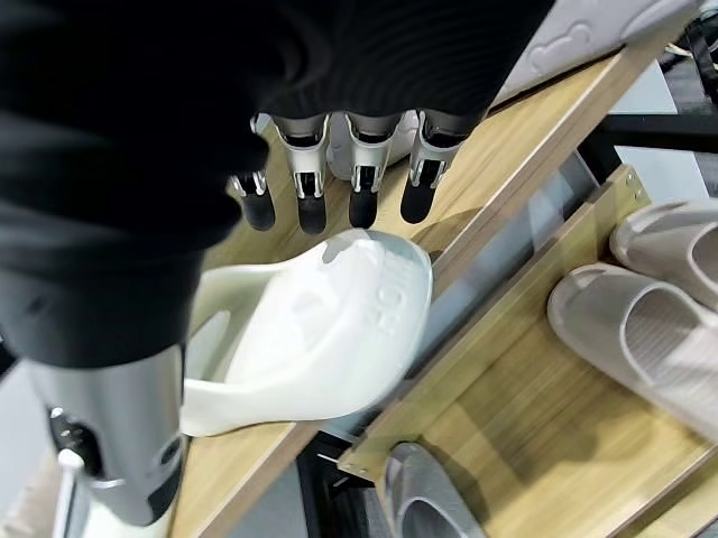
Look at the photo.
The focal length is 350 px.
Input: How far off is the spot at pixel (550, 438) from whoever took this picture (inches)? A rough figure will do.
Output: 17
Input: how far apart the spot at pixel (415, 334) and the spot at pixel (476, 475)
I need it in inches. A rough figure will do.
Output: 17
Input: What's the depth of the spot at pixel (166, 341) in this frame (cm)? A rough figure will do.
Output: 6
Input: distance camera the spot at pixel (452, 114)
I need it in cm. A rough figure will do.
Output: 9
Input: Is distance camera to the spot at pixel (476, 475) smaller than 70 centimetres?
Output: Yes
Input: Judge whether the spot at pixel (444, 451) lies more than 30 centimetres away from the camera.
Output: Yes
